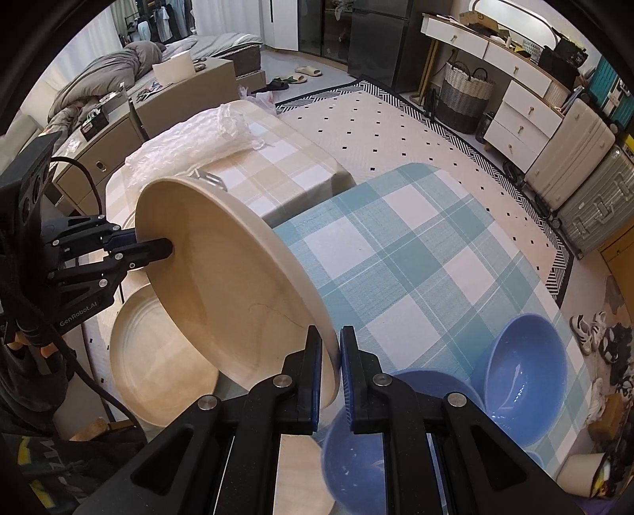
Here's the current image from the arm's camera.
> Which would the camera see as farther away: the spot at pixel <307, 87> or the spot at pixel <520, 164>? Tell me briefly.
The spot at pixel <307, 87> is further.
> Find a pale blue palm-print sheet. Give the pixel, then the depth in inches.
This image doesn't seem to have a pale blue palm-print sheet in it.
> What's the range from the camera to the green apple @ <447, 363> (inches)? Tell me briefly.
I don't see the green apple anywhere in the frame.
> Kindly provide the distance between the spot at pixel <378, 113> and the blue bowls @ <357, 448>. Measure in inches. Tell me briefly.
approx 63.2 in
